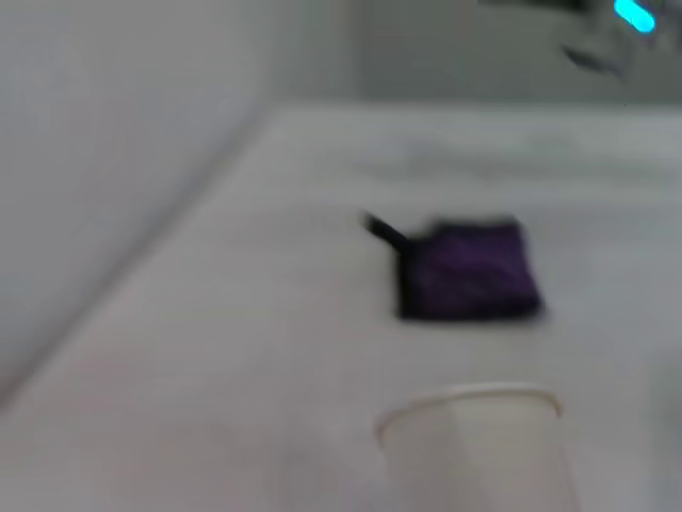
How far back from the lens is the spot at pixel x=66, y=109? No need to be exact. 47 cm.
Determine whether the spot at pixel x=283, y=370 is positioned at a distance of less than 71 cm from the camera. Yes.
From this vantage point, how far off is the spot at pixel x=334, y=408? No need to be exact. 41 cm.
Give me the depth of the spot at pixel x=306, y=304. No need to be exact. 52 cm.
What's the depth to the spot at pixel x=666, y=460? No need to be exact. 35 cm.
